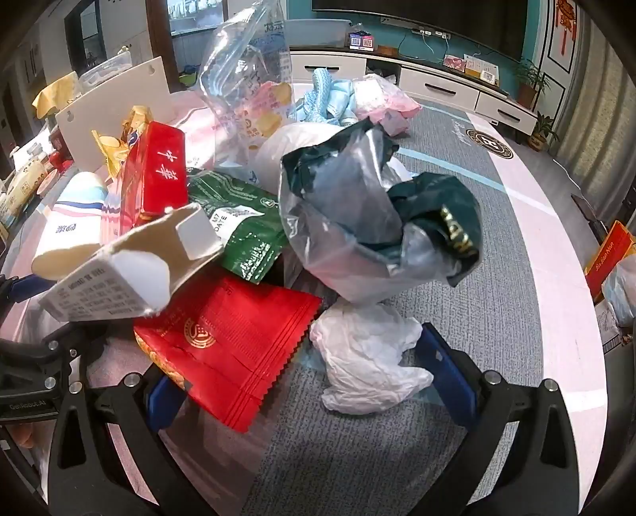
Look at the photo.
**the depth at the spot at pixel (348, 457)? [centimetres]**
That's 8.0 centimetres.

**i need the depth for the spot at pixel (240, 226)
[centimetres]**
Maybe 9.8 centimetres.

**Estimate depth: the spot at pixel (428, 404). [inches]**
Somewhere near 3.6 inches.

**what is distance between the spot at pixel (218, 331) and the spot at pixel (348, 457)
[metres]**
About 0.079 metres.

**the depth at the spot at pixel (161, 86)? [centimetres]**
The spot at pixel (161, 86) sits about 25.0 centimetres away.

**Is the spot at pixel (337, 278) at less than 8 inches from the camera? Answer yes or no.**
Yes

